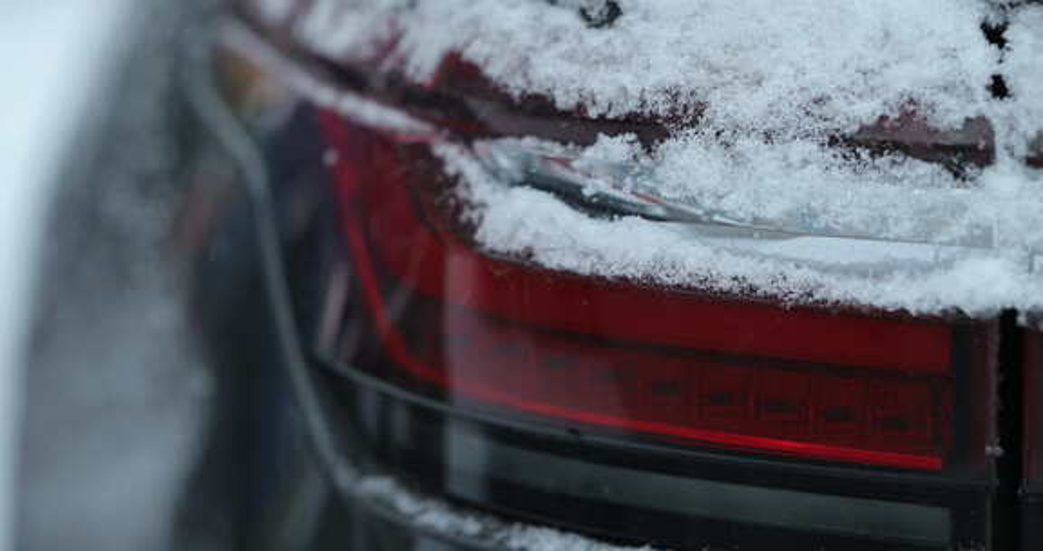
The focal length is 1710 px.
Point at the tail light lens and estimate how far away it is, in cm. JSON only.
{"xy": [634, 338], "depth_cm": 87.3}
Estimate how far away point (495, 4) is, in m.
0.928
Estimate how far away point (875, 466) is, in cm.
84.8
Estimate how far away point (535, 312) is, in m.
0.894
